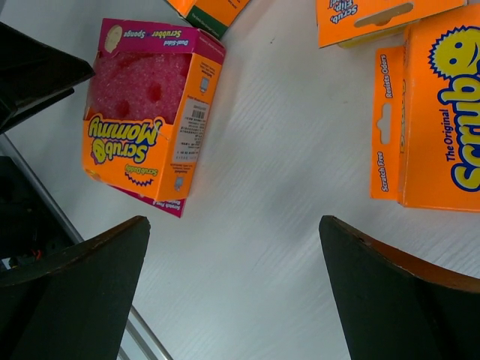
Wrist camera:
To nudge the orange pack at pixel (442, 112) with the gripper, which way should the gripper head, left or right, from the camera's view?
A: left B: right
B
In the camera's view, which way, right or left, should the orange pack at pixel (442, 112) be pushed to move it toward the gripper?
A: right B: left
B
If the Scrub Mommy pack at pixel (146, 112) and the orange pack at pixel (442, 112) swapped places, would the Scrub Mommy pack at pixel (146, 112) look bigger to the camera afterward?
A: yes B: no
A
If the Scrub Mommy pack at pixel (146, 112) must end up exactly halfway across the photo, which way does it travel, right or left?
A: right B: left
A
